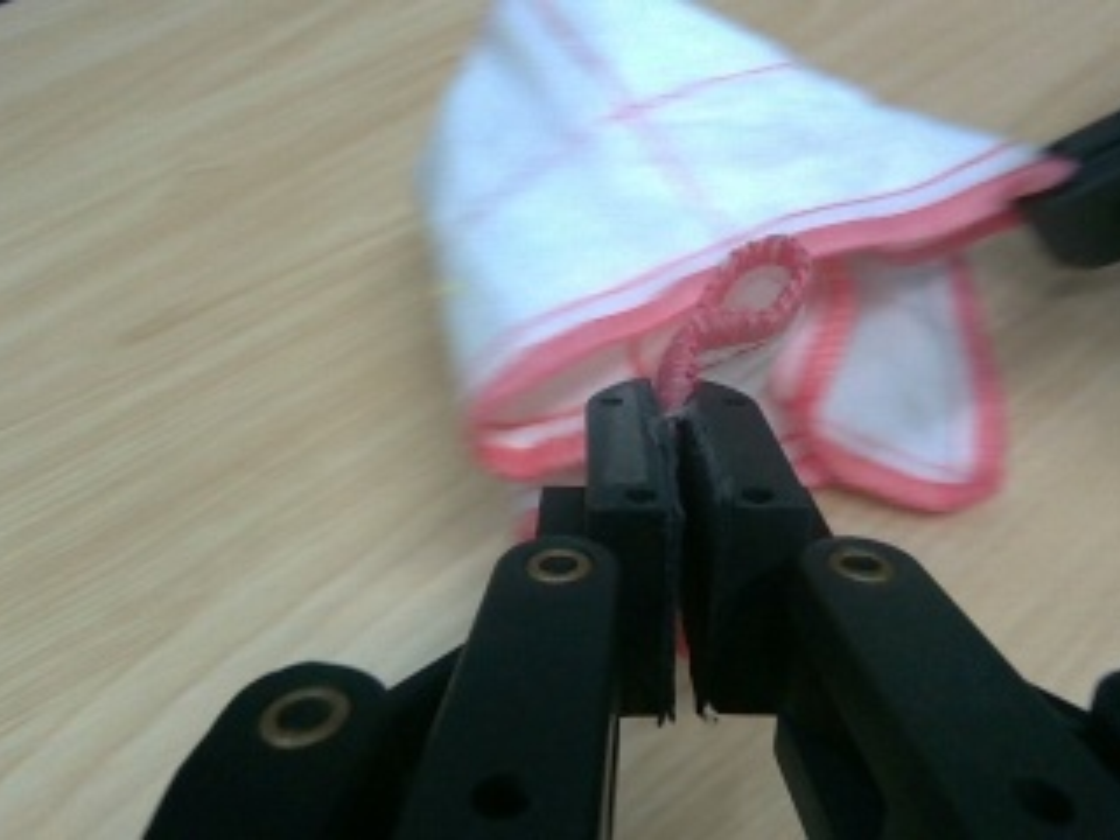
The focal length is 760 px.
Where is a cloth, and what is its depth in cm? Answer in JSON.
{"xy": [705, 218], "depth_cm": 14.2}
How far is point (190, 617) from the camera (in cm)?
16.2
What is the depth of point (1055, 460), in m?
0.164
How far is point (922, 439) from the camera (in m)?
0.163
